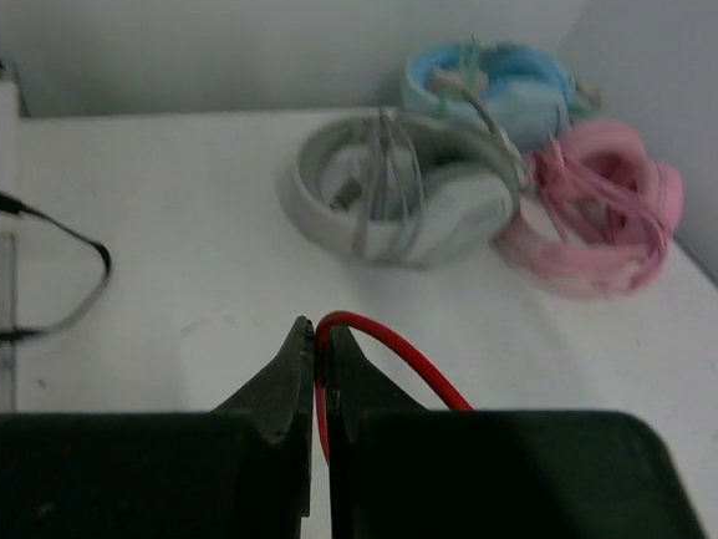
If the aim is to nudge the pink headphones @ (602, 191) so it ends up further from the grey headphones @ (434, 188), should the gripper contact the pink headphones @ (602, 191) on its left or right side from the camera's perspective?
Left.
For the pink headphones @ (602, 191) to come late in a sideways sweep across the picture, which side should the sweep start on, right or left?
Left.
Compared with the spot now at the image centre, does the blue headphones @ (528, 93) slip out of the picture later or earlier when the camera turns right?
Later.
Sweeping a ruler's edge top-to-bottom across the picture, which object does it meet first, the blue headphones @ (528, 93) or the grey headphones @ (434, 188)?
The blue headphones.
